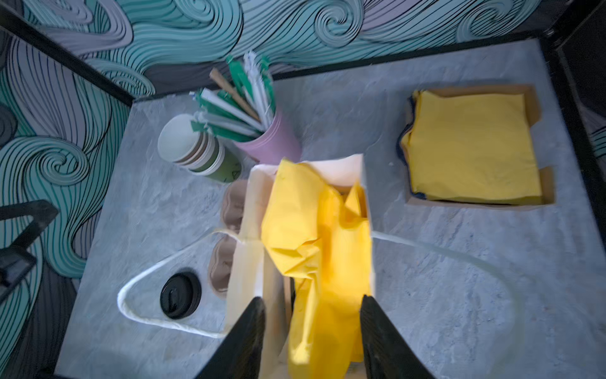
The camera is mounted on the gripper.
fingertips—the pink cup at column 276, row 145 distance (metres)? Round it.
0.34
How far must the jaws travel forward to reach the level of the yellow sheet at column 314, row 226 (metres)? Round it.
0.13
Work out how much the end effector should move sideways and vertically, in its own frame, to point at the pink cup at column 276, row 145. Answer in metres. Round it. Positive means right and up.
(-0.06, -0.03)
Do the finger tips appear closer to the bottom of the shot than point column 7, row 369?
No.
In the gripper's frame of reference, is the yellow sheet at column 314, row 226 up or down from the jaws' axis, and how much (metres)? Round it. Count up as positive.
-0.06
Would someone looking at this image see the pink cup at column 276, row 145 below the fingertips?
No.
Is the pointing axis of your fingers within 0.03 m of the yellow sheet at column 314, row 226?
No.
